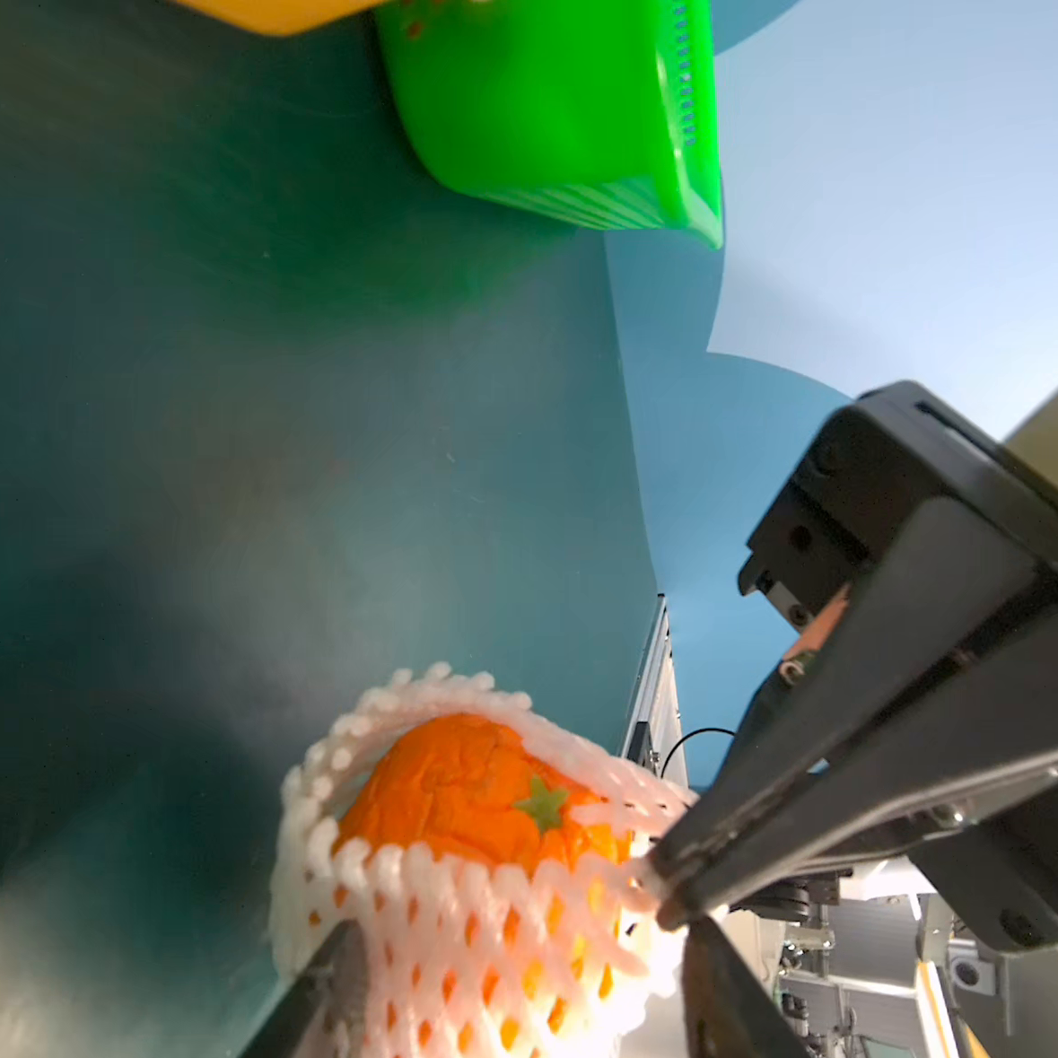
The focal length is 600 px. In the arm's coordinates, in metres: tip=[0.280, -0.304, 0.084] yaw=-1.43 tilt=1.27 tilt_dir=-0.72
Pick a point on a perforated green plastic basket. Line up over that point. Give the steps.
Perforated green plastic basket: at (556, 99)
Going straight down, the gripper lands at: (189, 864)
Error right in the image ~ 0.046 m
Error up in the image ~ 0.195 m
Image right, in the arm's axes = (cos(yaw), sin(yaw)) = (cos(-1.43), sin(-1.43)) = (0.140, -0.990)
Image up, in the arm's axes = (-sin(yaw), cos(yaw)) = (0.990, 0.140)
Move = error right * image right + error up * image up = 0.046 * (0.140, -0.990) + 0.195 * (0.990, 0.140) = (0.199, -0.018) m
New position = tip + move = (0.280, -0.304) + (0.199, -0.018) = (0.479, -0.322) m
Length of the move = sqrt(0.199**2 + (-0.018)**2) = 0.200 m
Lined up before moving (within 0.02 m)? 0.200 >= 0.02, so no
